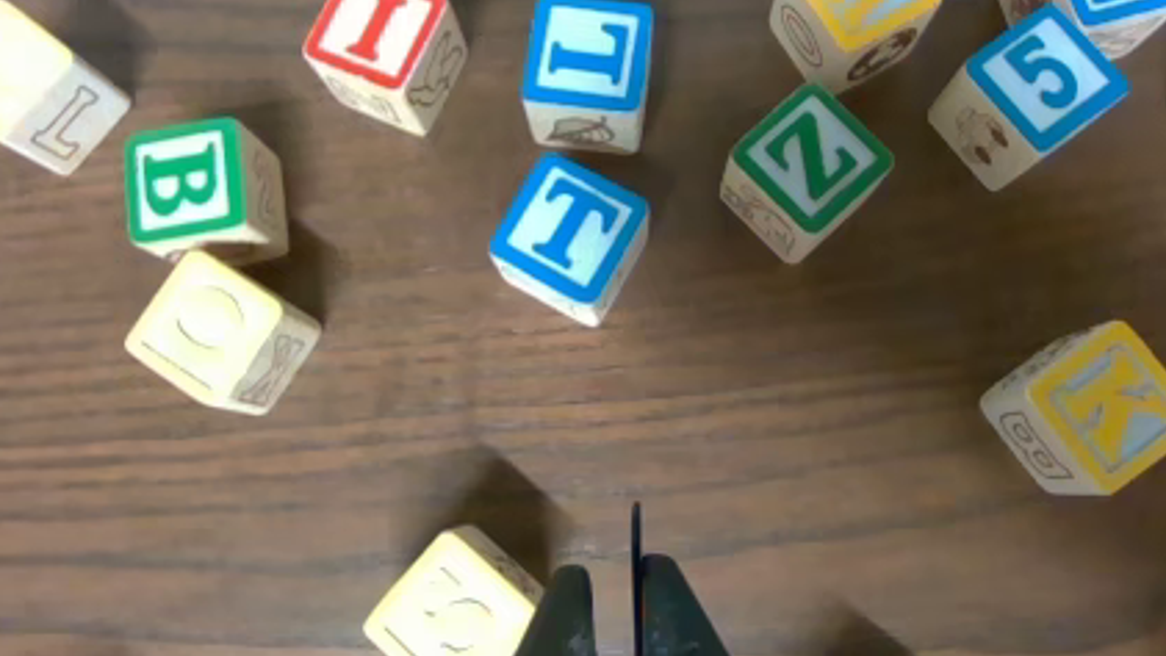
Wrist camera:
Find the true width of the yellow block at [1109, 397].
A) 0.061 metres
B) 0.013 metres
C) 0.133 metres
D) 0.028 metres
D
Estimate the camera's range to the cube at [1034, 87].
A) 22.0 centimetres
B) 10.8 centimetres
A
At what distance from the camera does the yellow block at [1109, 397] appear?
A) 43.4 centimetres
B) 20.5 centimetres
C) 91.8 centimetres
B
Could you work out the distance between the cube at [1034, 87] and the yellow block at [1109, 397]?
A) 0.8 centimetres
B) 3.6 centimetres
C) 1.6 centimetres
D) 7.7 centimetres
D
